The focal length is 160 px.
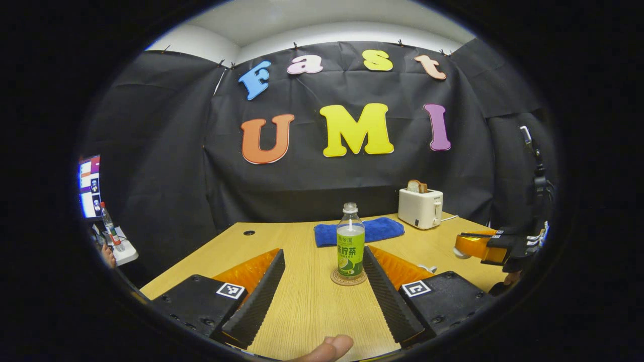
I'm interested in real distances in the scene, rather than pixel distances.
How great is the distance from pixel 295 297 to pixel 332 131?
2.310 feet

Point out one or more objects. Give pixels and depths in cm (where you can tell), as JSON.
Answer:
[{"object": "wooden table", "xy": [302, 301], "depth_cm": 23.7}, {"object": "round coaster", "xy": [348, 278], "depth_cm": 30.0}, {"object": "water bottle", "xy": [350, 241]}]

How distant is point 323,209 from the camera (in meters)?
0.725

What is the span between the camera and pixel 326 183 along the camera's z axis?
2.312 ft

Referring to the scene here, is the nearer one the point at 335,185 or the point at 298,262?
the point at 298,262

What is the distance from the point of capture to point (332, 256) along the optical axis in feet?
1.379

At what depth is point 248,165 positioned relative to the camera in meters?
0.732

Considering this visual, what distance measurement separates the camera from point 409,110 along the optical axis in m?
0.663

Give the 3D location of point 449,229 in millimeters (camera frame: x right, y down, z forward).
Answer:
(508, 203, 468)

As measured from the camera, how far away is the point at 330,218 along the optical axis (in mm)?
732

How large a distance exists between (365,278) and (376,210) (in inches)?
18.43

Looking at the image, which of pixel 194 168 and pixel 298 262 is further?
pixel 194 168

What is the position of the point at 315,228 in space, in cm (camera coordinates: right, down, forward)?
(-2.5, 19.5, 60.8)

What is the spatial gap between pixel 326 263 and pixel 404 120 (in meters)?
0.775

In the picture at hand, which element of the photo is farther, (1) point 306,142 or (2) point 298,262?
(1) point 306,142

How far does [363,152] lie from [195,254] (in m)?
0.805

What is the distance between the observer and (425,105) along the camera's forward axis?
2.116ft

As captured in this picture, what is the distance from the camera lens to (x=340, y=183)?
70.2cm
